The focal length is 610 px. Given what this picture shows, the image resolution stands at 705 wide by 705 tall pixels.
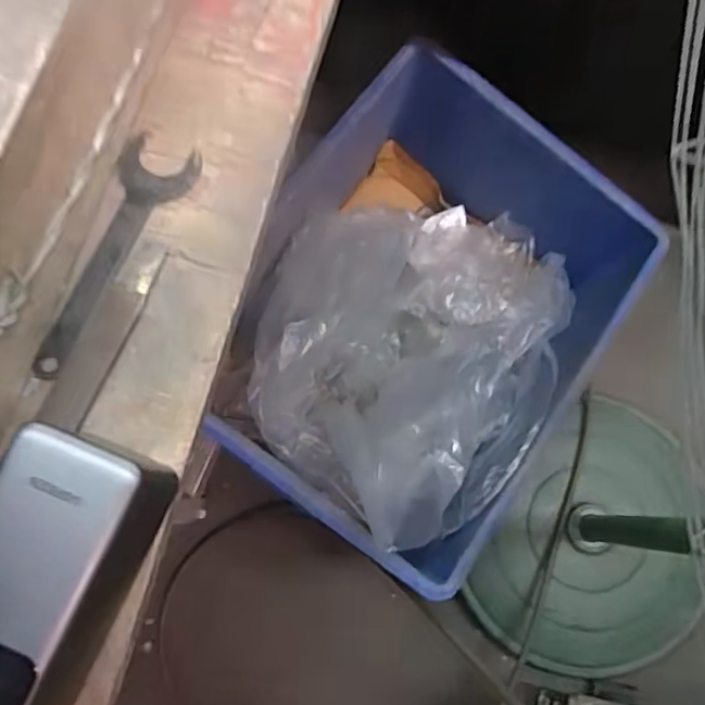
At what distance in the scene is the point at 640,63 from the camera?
115.5 centimetres

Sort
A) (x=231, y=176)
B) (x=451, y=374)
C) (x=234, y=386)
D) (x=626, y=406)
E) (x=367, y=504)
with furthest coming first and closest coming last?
(x=626, y=406), (x=234, y=386), (x=451, y=374), (x=367, y=504), (x=231, y=176)

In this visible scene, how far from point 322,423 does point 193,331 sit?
0.485 metres

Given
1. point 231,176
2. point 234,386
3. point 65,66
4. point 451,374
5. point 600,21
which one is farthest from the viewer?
point 600,21

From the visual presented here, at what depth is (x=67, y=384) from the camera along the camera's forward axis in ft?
0.960

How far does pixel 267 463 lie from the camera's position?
2.126ft

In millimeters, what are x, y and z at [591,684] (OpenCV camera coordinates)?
(353, 491, 883)

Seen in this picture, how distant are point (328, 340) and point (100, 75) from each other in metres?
0.512

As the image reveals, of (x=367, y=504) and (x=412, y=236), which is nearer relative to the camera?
(x=367, y=504)

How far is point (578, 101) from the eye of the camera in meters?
1.222

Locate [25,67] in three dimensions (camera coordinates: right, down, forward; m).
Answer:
(-0.128, -0.111, 0.250)

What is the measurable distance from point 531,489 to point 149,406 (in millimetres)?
753

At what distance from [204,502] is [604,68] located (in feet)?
3.608

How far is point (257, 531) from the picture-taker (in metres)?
0.973

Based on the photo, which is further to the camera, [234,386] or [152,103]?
[234,386]

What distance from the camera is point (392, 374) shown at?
88.7cm

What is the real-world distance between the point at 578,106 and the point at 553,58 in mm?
120

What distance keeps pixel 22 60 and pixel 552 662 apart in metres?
0.959

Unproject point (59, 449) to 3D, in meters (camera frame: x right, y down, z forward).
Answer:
(-0.110, 0.037, 0.238)

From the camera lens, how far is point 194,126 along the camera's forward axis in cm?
32.6

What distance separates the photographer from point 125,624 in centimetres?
26.9

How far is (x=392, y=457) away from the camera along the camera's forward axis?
0.719m

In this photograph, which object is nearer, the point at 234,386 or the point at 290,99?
the point at 290,99
